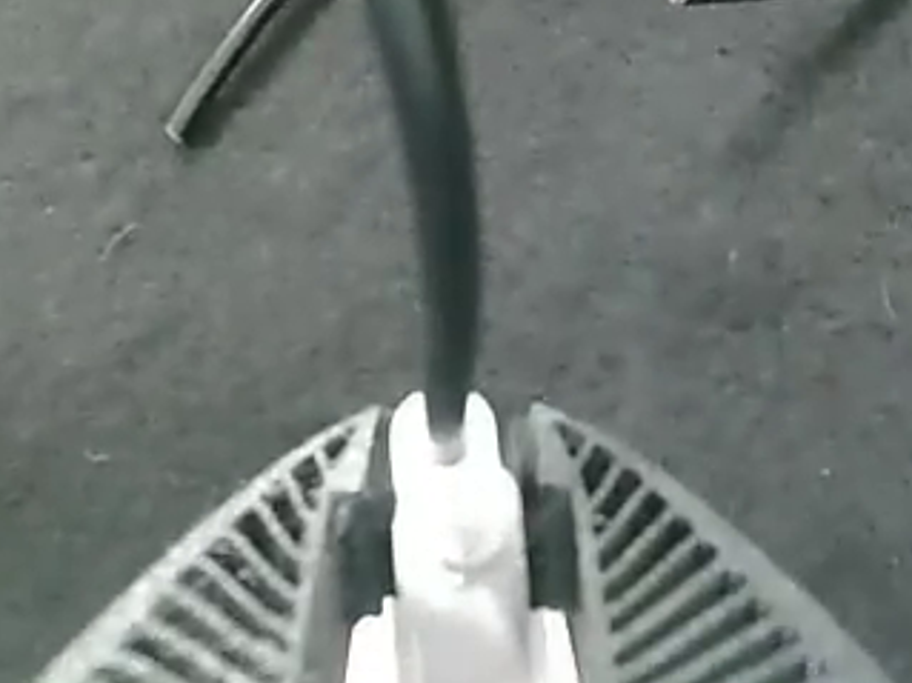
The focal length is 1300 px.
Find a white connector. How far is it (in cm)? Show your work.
Pixel: (458, 635)
Opposite edges: (392, 570), (525, 558)
Apparent size = sqrt((525 - 392)**2 + (570 - 558)**2) = 134 px
True size ~ 1.2 cm
Distance from the camera = focal length * true size / apparent size = 1300 * 1.2 / 134 = 11.6 cm
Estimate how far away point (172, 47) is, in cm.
20.6
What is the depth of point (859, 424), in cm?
16.0
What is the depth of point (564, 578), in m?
0.12
